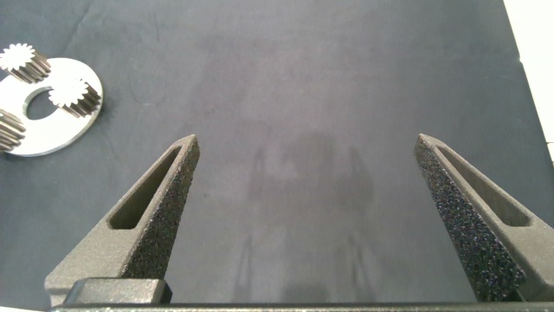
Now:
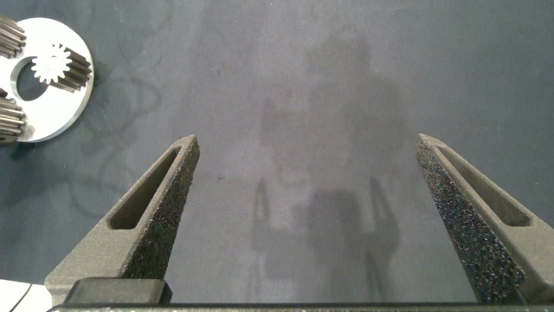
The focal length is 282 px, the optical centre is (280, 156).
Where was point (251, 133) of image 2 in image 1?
[237, 159]
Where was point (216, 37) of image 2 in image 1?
[213, 85]
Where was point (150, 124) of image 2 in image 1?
[146, 148]
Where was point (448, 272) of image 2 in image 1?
[409, 281]
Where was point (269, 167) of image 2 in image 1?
[251, 187]
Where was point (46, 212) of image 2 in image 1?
[24, 227]
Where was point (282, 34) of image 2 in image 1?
[267, 85]
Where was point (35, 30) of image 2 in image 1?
[60, 67]
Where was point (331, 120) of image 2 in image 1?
[305, 151]
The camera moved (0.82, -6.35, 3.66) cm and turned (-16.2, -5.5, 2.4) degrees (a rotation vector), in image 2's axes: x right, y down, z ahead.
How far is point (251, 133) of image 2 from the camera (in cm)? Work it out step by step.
Match in image 1: (237, 159)
Lens distortion: small
Corrected for the turn = (237, 159) rotated by (16.2, 5.5, -2.4) degrees = (262, 79)
Parallax in y = 79 − 133 = -54 px
Pixels from centre = 79 − 156 = -77 px
Depth = (focal length × move down − pixels from centre × move ahead) ÷ parallax = (282 × (-6.35) − (-77) × 3.66) ÷ (-54) = (-1790.7 − (-281.82)) ÷ (-54) = -1508.88 ÷ (-54) = 27.9 cm
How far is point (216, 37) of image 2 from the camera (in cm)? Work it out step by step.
Match in image 1: (213, 85)
Lens distortion: small
Corrected for the turn = (213, 85) rotated by (16.2, 5.5, -2.4) degrees = (230, -4)
Parallax in y = -4 − 37 = -41 px
Pixels from centre = -4 − 156 = -160 px
Depth = (focal length × move down − pixels from centre × move ahead) ÷ parallax = (282 × (-6.35) − (-160) × 3.66) ÷ (-41) = (-1790.7 − (-585.6)) ÷ (-41) = -1205.1 ÷ (-41) = 29.4 cm
